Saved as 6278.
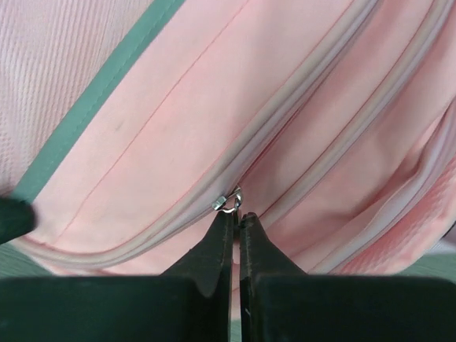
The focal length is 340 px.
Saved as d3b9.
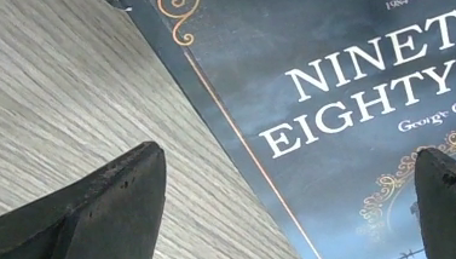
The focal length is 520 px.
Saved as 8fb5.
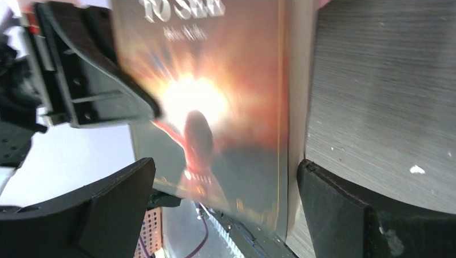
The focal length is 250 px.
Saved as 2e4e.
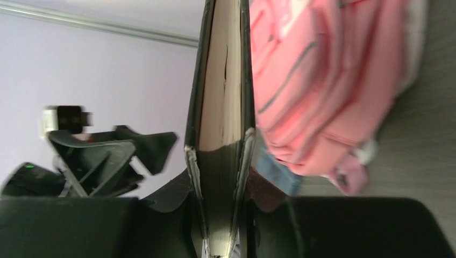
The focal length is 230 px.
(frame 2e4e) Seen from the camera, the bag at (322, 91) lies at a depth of 11.5 inches.
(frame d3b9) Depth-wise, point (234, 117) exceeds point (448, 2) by 0.8 inches.
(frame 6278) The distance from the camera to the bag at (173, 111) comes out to 5.1 inches.
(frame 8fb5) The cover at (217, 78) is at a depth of 5.8 inches.
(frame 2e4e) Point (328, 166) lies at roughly 12.4 inches from the camera.
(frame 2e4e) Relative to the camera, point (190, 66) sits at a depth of 33.4 inches.
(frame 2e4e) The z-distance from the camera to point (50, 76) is 28.4 inches.
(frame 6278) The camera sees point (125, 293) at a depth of 1.3 inches.
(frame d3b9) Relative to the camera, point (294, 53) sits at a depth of 5.6 inches.
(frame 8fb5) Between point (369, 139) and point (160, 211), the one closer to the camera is point (369, 139).
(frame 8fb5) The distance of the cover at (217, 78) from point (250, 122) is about 1.3 inches.
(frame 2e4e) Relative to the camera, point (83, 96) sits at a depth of 29.1 inches.
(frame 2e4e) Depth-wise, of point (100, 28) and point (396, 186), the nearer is point (396, 186).
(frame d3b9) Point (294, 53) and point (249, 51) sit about 0.5 inches from each other.
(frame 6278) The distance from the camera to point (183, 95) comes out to 5.0 inches.
